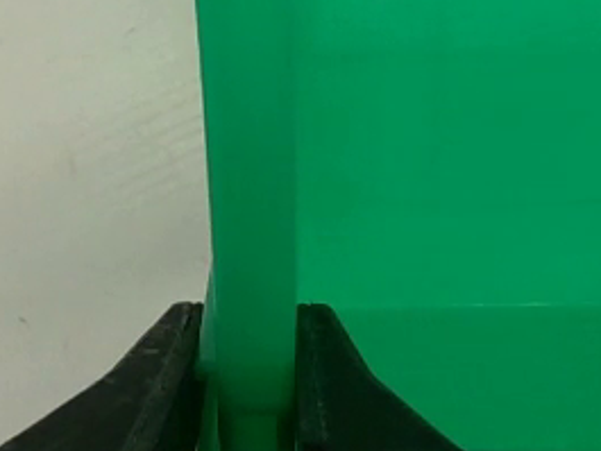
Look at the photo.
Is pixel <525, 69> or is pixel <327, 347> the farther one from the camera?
Pixel <525, 69>
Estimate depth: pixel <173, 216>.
26.4 cm
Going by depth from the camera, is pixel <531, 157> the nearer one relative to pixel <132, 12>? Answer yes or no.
Yes
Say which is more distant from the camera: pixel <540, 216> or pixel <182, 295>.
Pixel <182, 295>
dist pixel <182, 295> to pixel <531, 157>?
11.6 cm
